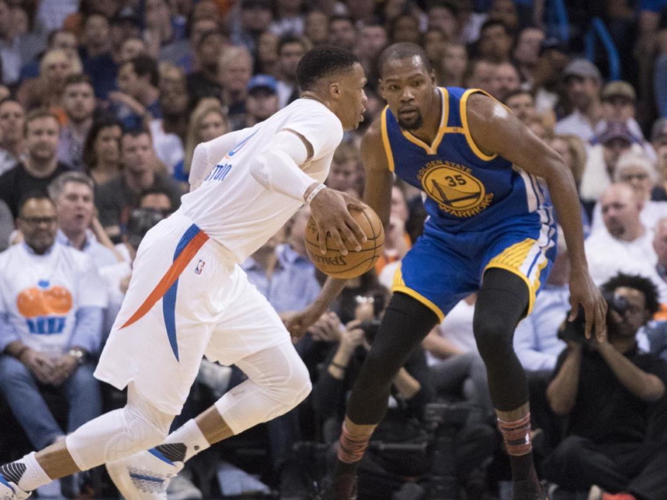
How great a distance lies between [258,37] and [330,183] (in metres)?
5.66

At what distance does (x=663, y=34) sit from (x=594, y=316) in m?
14.4

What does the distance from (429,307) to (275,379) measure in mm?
1046

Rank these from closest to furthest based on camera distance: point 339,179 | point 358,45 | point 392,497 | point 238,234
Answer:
1. point 238,234
2. point 392,497
3. point 339,179
4. point 358,45

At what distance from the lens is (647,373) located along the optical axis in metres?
14.1

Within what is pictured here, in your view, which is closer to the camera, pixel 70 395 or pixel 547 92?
pixel 70 395

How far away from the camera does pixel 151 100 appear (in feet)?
69.1

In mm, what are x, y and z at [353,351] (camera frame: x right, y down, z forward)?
(125, 621, 14515)

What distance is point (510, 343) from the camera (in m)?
10.4

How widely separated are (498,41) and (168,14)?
338cm

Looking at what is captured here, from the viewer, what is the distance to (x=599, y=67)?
85.1 ft

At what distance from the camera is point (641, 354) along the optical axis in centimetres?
1432

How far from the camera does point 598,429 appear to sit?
46.3 ft

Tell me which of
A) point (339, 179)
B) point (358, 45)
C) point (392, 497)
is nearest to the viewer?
point (392, 497)

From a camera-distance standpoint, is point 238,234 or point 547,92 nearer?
point 238,234

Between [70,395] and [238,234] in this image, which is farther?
[70,395]

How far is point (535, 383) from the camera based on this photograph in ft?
47.9

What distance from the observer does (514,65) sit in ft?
77.3

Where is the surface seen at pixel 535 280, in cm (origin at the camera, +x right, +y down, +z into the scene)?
(93, 14, 1088)

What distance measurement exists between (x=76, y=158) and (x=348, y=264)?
983 cm

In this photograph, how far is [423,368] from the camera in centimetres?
1452

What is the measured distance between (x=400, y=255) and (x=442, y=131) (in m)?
5.92

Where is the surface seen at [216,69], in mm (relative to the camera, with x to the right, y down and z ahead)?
(-1089, -1684, 22087)
